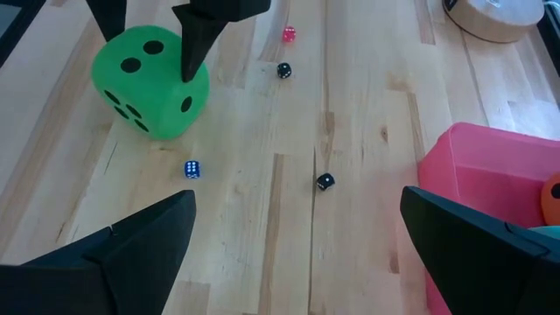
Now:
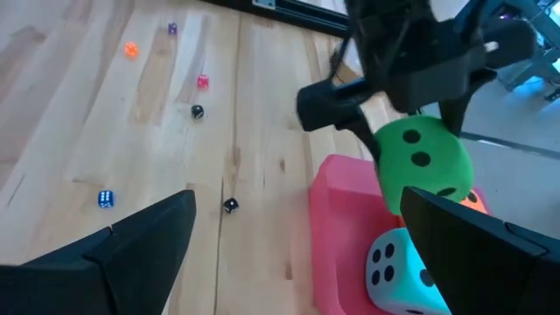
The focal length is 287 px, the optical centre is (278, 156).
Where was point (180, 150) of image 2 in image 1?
[266, 115]
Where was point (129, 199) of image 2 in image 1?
[215, 170]
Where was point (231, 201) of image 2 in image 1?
[326, 177]
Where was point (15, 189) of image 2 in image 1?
[109, 157]
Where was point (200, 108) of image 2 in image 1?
[287, 66]
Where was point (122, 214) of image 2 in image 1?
[209, 187]
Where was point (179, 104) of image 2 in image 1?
[263, 63]
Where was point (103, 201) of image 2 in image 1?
[190, 172]
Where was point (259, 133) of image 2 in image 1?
[355, 95]
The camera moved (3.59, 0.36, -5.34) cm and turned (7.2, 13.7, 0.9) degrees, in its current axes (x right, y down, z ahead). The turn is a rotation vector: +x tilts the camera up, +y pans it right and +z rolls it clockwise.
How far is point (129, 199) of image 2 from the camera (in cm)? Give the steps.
In image 1: (215, 170)
Lens distortion: small
Corrected for the turn = (215, 170) rotated by (-7.2, -13.7, -0.9) degrees = (136, 211)
Shift in y = 211 − 199 = 12 px
Pixels from centre = 211 − 156 = 55 px
Depth = (focal length × move down − pixels from centre × move ahead) / shift = (287 × 0.36 − 55 × (-5.34)) / 12 = (103.32 − (-293.7)) / 12 = 397.02 / 12 = 33.1 cm
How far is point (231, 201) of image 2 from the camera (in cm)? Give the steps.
In image 1: (326, 177)
Lens distortion: small
Corrected for the turn = (326, 177) rotated by (-7.2, -13.7, -0.9) degrees = (258, 213)
Shift in x = 258 − 231 = 27 px
Pixels from centre = 258 − 278 = -20 px
Depth = (focal length × move right − pixels from centre × move ahead) / shift = (287 × 3.59 − (-20) × (-5.34)) / 27 = (1030.33 − 106.8) / 27 = 923.53 / 27 = 34.2 cm
